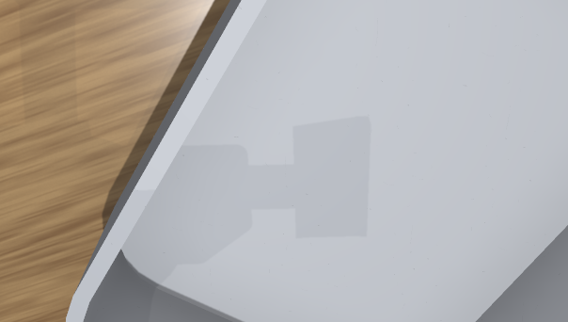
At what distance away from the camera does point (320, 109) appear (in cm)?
25.6

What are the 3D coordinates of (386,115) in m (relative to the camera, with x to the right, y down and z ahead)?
(0.044, -0.019, 0.257)

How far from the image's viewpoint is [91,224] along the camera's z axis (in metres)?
0.283

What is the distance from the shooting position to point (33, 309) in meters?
0.305

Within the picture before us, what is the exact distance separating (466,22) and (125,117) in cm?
14.5

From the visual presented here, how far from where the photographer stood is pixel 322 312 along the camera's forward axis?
0.304m

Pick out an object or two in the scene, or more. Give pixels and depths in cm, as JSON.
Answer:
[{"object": "bin", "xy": [411, 186], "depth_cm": 27.2}]

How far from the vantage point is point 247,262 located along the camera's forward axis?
0.951 feet

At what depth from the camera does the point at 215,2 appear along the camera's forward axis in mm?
239

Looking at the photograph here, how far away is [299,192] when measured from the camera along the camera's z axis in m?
0.273

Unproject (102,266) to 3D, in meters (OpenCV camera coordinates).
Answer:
(-0.064, 0.037, 0.216)

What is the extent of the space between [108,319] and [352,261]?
11.3 cm

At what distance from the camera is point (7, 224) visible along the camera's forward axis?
0.283 metres
